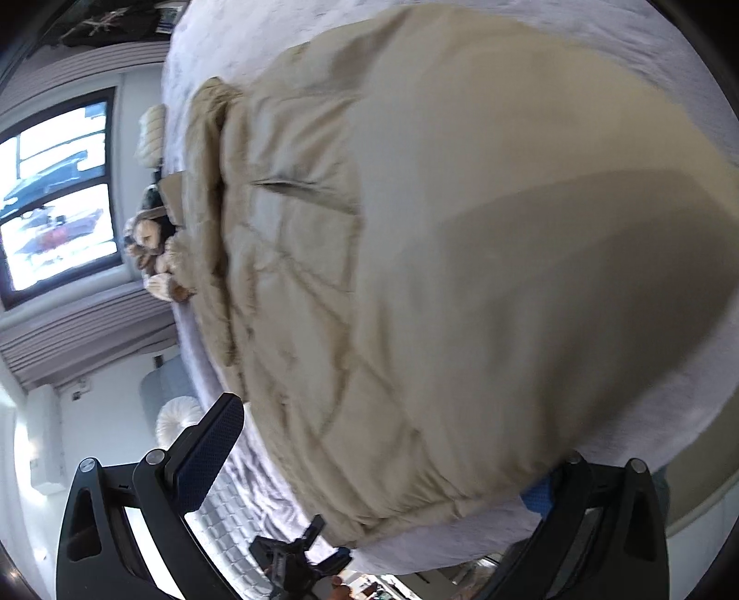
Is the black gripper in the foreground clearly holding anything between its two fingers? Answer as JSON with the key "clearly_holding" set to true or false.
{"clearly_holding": false}
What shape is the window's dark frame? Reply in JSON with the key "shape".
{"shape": "rectangular"}
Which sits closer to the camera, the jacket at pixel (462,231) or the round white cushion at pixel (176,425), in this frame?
The jacket.
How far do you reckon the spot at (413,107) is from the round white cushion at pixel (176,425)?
About 1.615 metres.
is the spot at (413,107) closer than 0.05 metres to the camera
Nope.
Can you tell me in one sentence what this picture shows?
A tilted wide-angle view from a black gripper shows a beige quilted garment spread on a pale, fuzzy cover, with plush toys and a bright window in the background.
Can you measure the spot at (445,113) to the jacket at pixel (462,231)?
About 0.033 metres.
